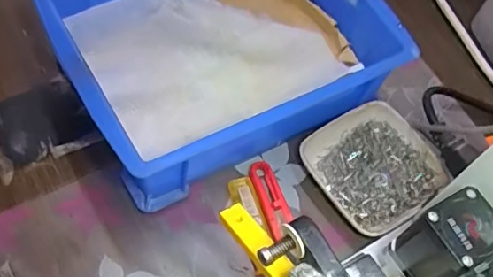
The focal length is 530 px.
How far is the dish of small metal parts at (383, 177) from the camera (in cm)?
42.6
